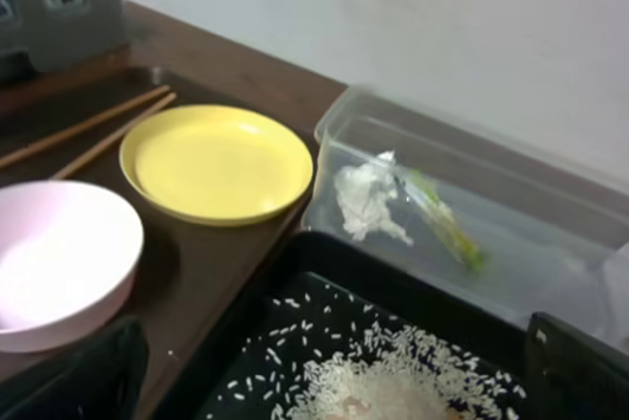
[request] What's the approach distance from the fingertips to the black tray at <316, 263>?
[reply] 198 mm
[request] how far is the hand from the yellow plate at <216, 162> at the finger tips
[reply] 333 mm
[request] what sideways move puts the gripper in line with the brown tray at <201, 260>?
[reply] 102 mm to the left
[request] How far is the black tray at <316, 263> laterally from where the fingertips are?
[reply] 11 mm to the left
[request] After a 110 mm push forward along its pointing axis, is the end effector still shy of the brown tray at <201, 260>? (Y/N)
[reply] Y
